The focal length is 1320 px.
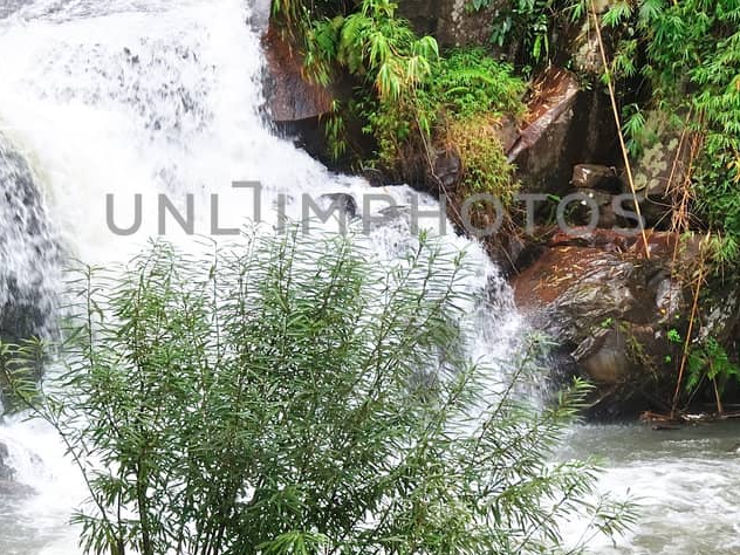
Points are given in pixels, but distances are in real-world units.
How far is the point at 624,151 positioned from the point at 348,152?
7.48 ft

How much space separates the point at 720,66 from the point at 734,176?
85 cm

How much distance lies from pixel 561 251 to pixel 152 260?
6.40 meters

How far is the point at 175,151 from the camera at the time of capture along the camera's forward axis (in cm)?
1054

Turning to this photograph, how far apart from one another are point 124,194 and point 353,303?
19.7 feet

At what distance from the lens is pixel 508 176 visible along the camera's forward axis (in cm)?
1055

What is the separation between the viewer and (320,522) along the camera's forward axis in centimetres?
414

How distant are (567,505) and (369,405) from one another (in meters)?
0.84

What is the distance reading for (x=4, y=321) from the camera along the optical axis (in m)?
8.76

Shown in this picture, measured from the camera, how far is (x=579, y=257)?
10.3 metres

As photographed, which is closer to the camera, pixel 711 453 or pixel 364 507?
pixel 364 507

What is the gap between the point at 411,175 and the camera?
10.8 m

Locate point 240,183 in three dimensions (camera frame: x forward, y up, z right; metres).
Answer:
(10.62, 0.76, -1.04)

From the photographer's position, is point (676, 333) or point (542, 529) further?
point (676, 333)

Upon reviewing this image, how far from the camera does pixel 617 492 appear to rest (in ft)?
26.3

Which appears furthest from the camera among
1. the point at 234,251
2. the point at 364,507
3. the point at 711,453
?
the point at 711,453

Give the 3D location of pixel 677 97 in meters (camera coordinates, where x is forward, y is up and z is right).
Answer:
(10.49, 1.44, 2.46)

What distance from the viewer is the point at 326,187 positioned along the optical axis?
35.7 feet

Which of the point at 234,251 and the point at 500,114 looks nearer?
the point at 234,251

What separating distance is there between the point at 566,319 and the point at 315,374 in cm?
602

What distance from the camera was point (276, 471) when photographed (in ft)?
13.4

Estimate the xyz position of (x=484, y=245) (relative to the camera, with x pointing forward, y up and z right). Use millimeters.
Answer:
(10484, 260, 906)

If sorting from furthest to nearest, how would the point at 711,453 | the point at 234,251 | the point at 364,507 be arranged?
the point at 711,453 > the point at 234,251 > the point at 364,507
